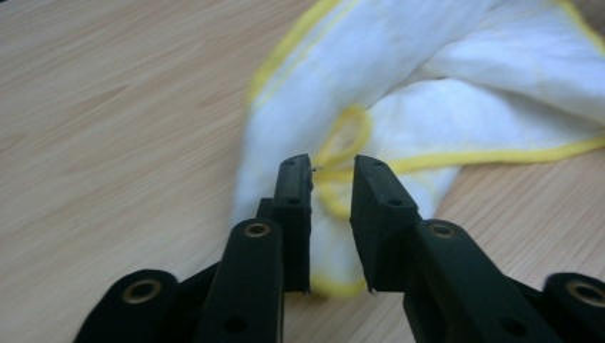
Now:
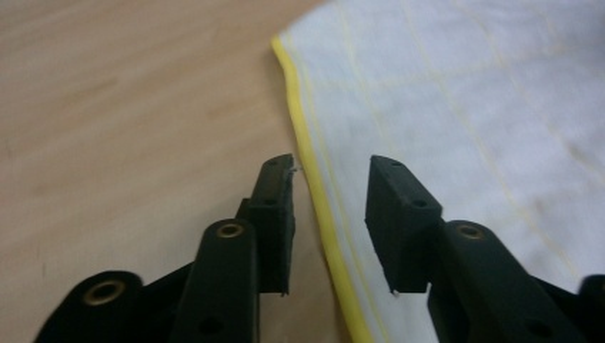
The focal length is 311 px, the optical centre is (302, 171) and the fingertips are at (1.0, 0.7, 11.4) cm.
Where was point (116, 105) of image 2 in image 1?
[126, 105]
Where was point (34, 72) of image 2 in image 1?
[64, 84]
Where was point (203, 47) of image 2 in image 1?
[194, 55]
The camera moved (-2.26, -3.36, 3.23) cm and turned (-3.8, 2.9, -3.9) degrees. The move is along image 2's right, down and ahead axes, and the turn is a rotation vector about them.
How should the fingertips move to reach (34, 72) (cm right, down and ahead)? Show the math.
Same point in image 1: (64, 84)
Lens distortion: small
Without the rotation = (64, 84) rotated by (3.8, -2.9, 3.9) degrees = (40, 39)
Disparity in y = 39 - 72 = -33 px
Pixels from centre = 39 - 171 = -132 px
Depth = (focal length * move down - pixels from centre * move ahead) / disparity = (311 * (-3.36) - (-132) * 3.23) / (-33) = (-1044.96 - (-426.36)) / (-33) = -618.6 / (-33) = 18.7 cm
Right of the camera ~ -16.3 cm
Down from the camera ~ -6.0 cm
Offset = (right, down, depth) - fingertips = (-16.3, -6.0, 18.7) - (1.0, 0.7, 11.4) = (-17.3, -6.7, 7.3) cm
If I closed now, would that point be between the fingertips? no
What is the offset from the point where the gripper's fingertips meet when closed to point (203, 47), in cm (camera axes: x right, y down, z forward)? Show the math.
Same point in image 1: (194, 55)
Lens distortion: small
Without the rotation = (194, 55) rotated by (3.8, -2.9, 3.9) degrees = (182, 20)
Disparity in y = 20 - 47 = -27 px
Pixels from centre = 20 - 171 = -151 px
Depth = (focal length * move down - pixels from centre * move ahead) / disparity = (311 * (-3.36) - (-151) * 3.23) / (-27) = (-1044.96 - (-487.73)) / (-27) = -557.23 / (-27) = 20.6 cm
Right of the camera = (x - centre x) * depth / focal length = (203 - 302) * 20.6 / 311 = -6.6 cm
Down from the camera = (y - centre y) * depth / focal length = (47 - 171) * 20.6 / 311 = -8.2 cm
Offset = (right, down, depth) - fingertips = (-6.6, -8.2, 20.6) - (1.0, 0.7, 11.4) = (-7.6, -8.9, 9.2) cm
If I closed now, would that point be between the fingertips? no
